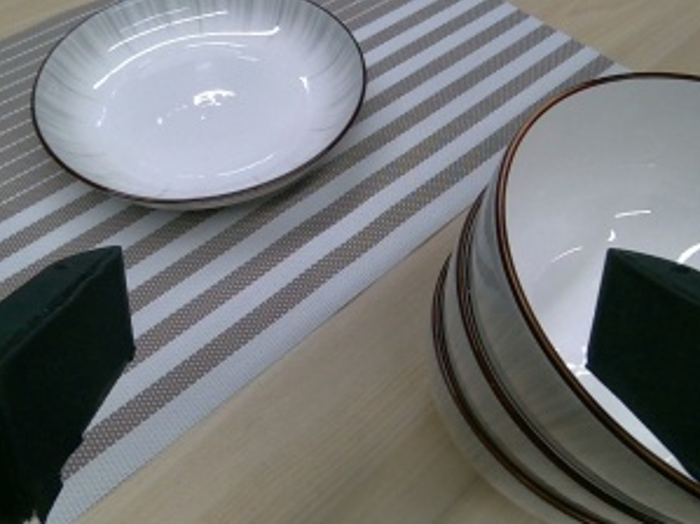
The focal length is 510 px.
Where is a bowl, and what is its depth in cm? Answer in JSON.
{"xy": [197, 94], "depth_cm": 30.7}
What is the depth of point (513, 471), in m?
0.139
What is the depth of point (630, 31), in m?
0.357
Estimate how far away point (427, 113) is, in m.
0.309
